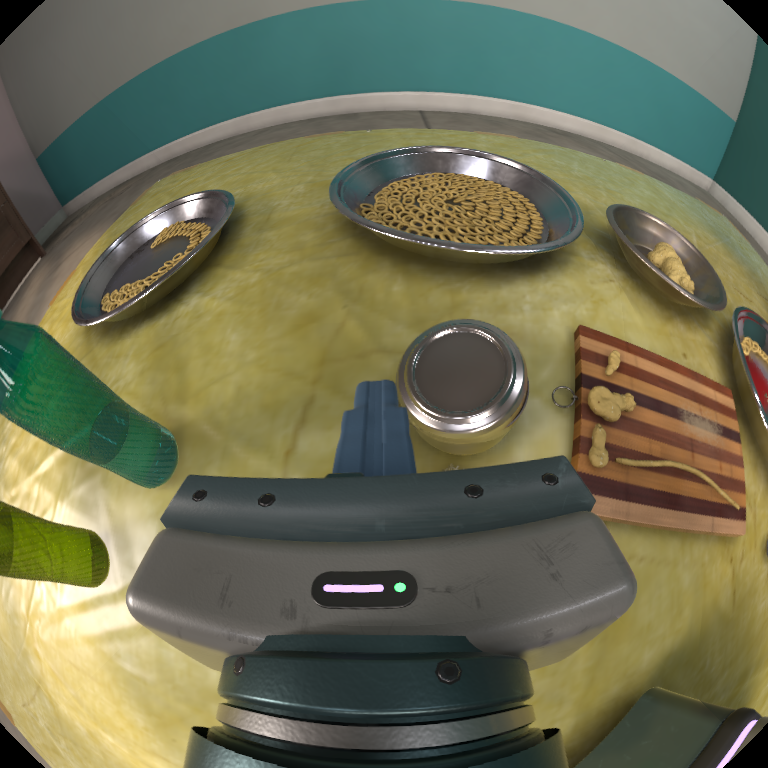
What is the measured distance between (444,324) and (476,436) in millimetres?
100

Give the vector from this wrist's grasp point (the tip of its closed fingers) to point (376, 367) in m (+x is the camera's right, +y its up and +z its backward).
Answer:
(-0.004, 0.025, -0.165)

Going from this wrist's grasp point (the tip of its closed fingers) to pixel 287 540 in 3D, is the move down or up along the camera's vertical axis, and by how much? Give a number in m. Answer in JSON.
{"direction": "down", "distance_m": 0.028}

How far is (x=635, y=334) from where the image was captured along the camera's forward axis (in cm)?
33.5

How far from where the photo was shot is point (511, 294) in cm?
37.3

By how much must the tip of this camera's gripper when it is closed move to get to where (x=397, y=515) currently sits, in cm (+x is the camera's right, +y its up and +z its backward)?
(0.7, -2.2, 10.0)

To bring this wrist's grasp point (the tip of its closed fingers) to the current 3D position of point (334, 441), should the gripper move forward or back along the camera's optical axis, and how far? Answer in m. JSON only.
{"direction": "forward", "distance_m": 0.125}

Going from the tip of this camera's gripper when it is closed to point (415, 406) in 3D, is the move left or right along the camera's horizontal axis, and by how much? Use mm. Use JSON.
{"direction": "right", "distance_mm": 27}

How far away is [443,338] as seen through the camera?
250 millimetres

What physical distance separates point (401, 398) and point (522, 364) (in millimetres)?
98

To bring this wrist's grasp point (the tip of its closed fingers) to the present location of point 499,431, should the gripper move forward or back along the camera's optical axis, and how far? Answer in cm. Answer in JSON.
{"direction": "forward", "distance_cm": 5.6}

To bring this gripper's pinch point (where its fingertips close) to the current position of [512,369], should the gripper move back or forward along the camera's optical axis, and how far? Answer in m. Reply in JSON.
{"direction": "forward", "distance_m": 0.052}

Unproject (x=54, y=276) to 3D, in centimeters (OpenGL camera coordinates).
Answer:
(-123.5, 40.3, -62.4)

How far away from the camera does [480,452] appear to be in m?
0.275

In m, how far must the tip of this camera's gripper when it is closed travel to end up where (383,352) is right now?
0.176

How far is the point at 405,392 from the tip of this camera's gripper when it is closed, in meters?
0.080

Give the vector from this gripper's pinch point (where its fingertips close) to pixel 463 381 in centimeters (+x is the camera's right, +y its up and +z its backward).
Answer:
(6.3, 0.9, -6.3)

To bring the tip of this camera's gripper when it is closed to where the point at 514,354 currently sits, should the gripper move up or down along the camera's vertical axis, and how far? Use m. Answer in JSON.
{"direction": "up", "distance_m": 0.030}

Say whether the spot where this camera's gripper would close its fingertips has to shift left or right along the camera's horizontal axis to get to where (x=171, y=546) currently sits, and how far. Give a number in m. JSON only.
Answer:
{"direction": "left", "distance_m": 0.045}

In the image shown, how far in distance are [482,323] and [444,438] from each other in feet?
0.332
